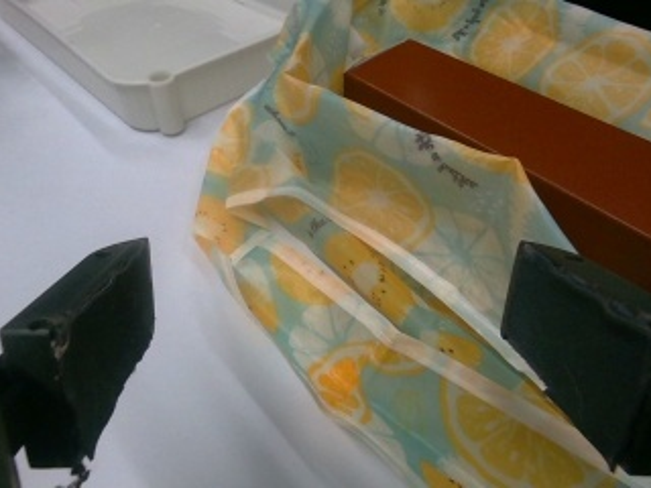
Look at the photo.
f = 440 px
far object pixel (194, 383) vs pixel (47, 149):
Pixel (47, 149).
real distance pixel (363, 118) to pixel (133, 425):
5 in.
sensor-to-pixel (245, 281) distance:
8 in.
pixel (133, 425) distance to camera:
6 in.
